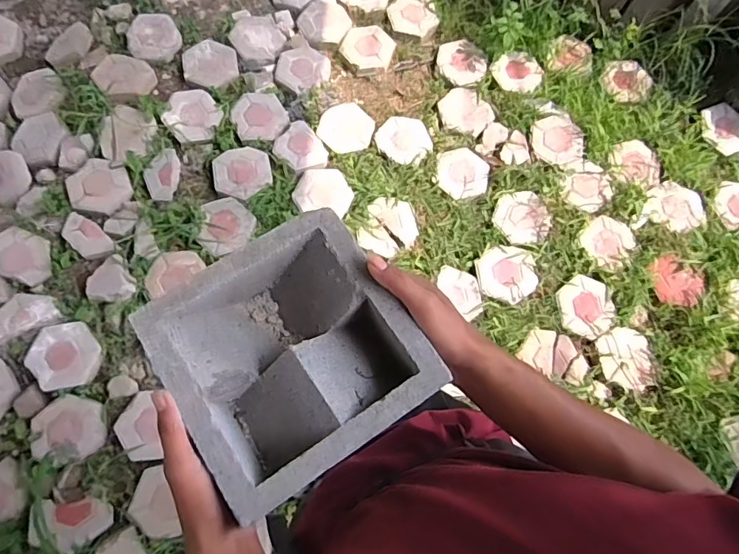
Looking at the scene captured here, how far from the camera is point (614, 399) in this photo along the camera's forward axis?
153.0 centimetres

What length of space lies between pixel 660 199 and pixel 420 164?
0.871m

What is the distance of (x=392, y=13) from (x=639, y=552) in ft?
6.687

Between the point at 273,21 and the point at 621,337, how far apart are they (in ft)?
5.746

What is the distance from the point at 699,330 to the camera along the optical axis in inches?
62.42

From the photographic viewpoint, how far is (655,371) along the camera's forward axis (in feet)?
5.065

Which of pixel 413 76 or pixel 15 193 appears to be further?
pixel 413 76

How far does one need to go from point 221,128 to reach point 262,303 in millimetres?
1443

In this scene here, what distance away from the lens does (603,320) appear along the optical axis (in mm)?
1596

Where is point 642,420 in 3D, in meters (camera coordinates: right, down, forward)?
(0.863, 0.453, 1.497)

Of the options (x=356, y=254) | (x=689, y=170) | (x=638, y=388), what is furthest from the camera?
(x=689, y=170)

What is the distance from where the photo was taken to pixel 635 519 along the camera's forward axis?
0.807 ft

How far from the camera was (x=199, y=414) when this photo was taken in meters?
0.373

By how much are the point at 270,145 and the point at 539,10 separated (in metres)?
1.116

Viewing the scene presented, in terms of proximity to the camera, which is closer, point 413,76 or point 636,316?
point 636,316

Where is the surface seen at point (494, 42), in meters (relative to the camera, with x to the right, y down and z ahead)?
(0.471, -0.890, 1.773)

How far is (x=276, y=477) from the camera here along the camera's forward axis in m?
0.364

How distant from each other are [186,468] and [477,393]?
24.8 centimetres

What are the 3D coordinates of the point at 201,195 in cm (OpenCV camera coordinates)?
(-60.0, -29.3, 166.5)

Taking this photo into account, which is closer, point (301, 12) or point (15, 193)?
point (15, 193)

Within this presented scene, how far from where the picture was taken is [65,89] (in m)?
1.718

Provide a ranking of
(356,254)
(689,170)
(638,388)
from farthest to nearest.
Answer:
1. (689,170)
2. (638,388)
3. (356,254)

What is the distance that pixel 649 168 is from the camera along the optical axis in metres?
1.737
